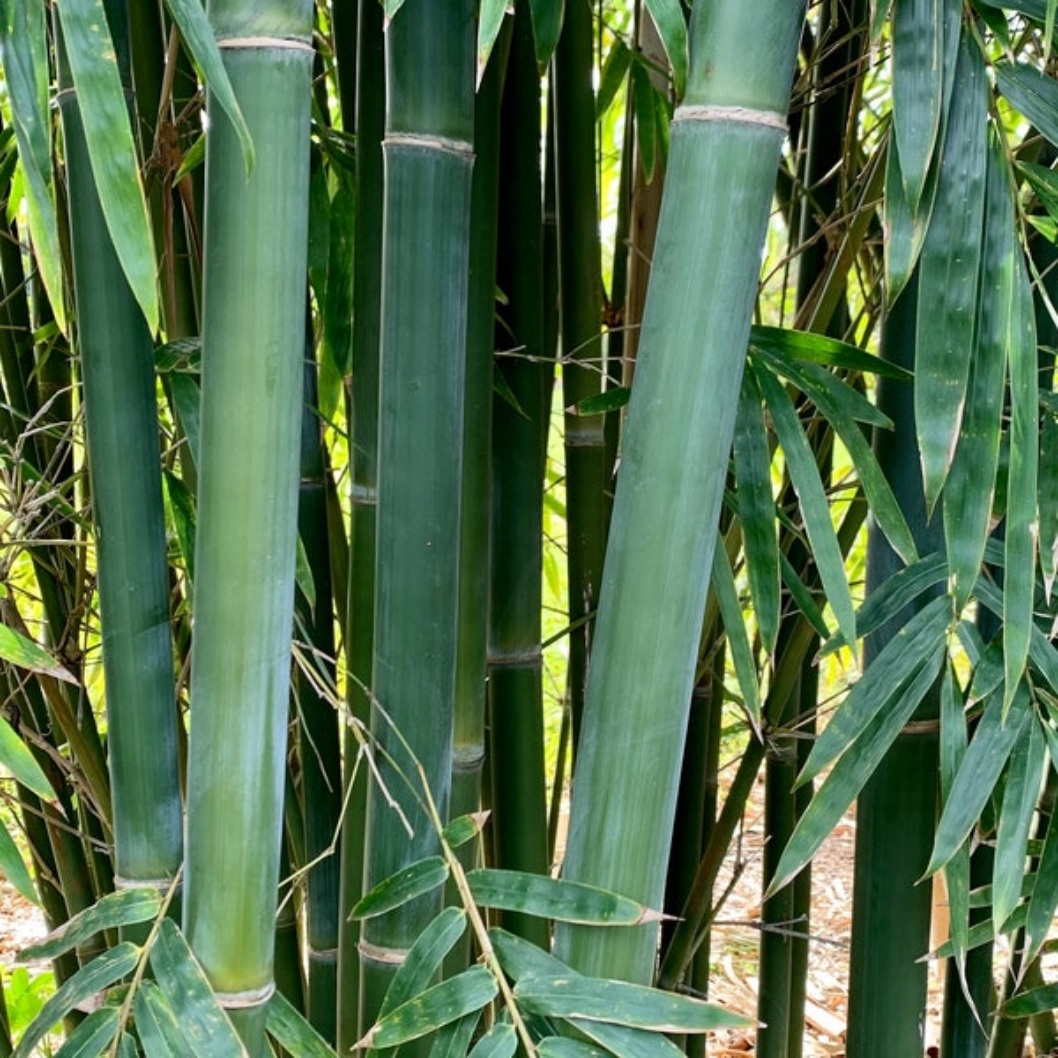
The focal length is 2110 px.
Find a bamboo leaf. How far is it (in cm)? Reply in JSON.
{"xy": [1021, 482], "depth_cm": 101.0}
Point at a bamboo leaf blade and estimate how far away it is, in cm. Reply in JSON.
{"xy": [951, 277], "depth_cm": 99.7}
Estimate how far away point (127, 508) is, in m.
1.02
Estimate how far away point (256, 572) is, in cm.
93.6
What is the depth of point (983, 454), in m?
1.03
